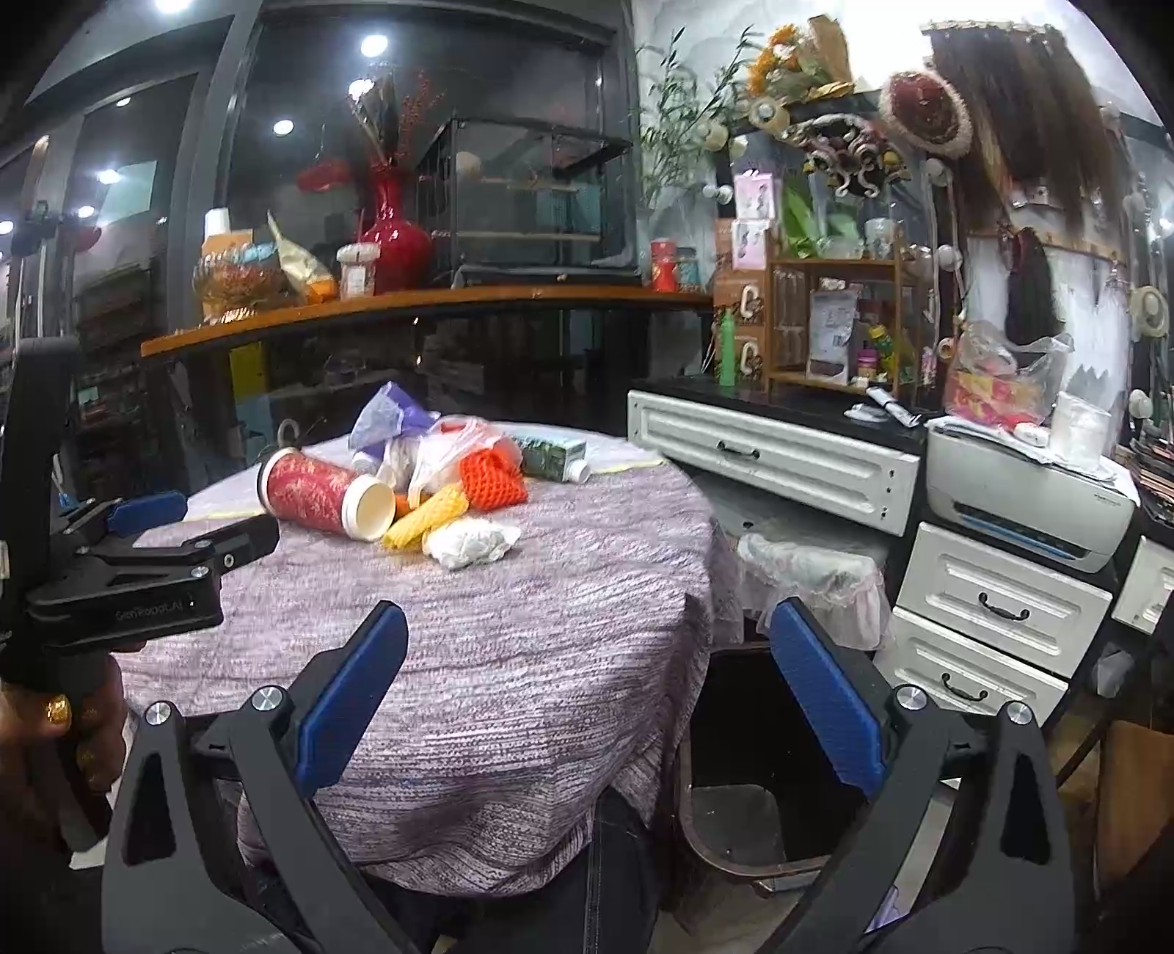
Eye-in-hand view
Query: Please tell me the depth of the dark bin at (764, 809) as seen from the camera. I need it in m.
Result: Approximately 0.506 metres
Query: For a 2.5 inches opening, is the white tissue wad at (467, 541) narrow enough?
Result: Yes
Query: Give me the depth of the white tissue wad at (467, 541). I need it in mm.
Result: Approximately 373 millimetres
